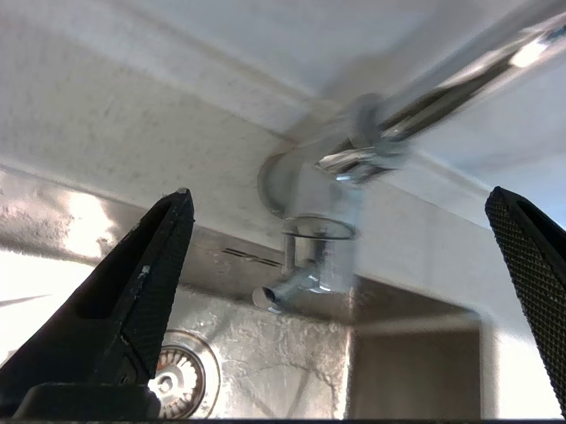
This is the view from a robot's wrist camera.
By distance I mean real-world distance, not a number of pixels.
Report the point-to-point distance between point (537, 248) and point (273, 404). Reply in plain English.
About 0.479m.
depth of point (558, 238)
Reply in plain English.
Close to 0.088m.
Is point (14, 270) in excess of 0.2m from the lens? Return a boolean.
True
